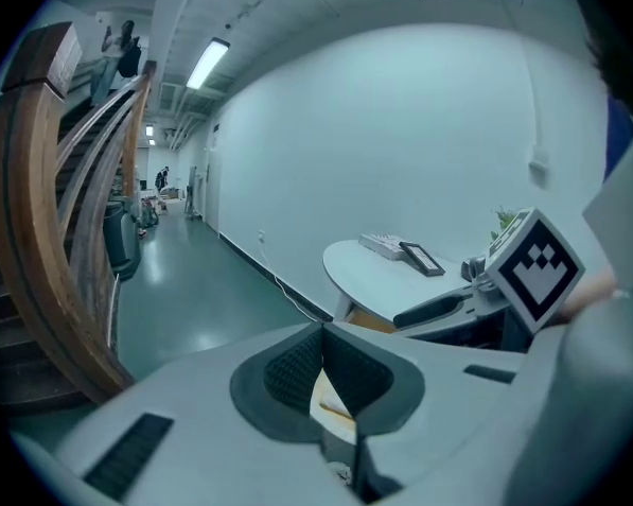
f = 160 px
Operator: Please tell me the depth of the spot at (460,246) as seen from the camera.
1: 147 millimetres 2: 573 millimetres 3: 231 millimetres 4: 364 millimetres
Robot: 2: 573 millimetres
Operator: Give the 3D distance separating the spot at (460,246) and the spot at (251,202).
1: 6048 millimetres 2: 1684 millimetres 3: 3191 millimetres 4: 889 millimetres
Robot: 2: 1684 millimetres
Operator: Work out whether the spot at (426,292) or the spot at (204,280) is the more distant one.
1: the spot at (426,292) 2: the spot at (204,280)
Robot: 2: the spot at (204,280)
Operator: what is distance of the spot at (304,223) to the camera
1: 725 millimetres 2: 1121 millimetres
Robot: 2: 1121 millimetres
